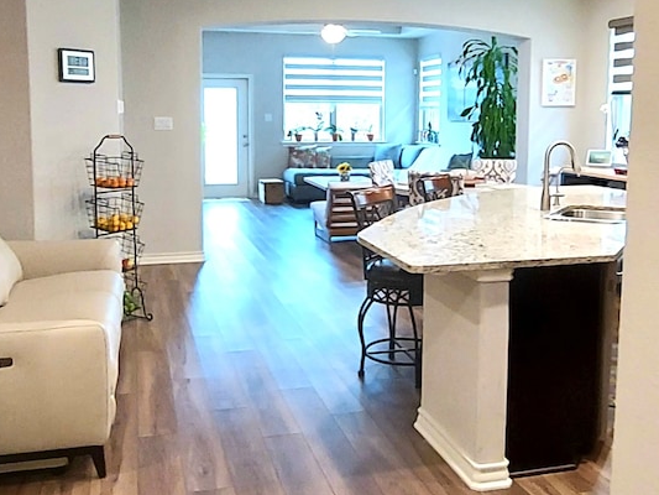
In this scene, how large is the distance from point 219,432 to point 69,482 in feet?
2.17

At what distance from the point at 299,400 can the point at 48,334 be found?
1344 mm

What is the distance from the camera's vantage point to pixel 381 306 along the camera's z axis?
5.28 m

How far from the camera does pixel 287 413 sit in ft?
11.3

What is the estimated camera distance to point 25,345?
8.53 ft

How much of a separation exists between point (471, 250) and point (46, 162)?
325cm

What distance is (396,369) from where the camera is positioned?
404 cm

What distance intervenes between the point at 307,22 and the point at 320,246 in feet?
7.23

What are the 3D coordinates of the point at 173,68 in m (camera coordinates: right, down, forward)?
(-1.37, -1.58, 6.82)

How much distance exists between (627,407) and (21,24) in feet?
14.7

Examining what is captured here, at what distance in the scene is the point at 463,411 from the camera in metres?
2.85

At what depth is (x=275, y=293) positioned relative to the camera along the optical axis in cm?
579

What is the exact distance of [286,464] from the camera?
2.94 m

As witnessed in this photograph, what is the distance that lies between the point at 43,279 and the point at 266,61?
8.97m

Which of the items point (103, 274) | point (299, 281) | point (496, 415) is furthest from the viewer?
point (299, 281)

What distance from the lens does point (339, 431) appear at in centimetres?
325

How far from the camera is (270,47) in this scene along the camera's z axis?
12.5 meters

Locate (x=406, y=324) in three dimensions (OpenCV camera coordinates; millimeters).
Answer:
(478, 482, 4831)

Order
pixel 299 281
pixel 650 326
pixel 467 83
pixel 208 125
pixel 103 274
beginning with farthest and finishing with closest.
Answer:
pixel 208 125, pixel 467 83, pixel 299 281, pixel 103 274, pixel 650 326

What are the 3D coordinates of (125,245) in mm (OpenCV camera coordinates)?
(-1701, -16, 6456)

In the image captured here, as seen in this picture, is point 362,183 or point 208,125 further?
point 208,125

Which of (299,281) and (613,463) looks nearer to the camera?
(613,463)

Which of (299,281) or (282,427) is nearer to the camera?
(282,427)
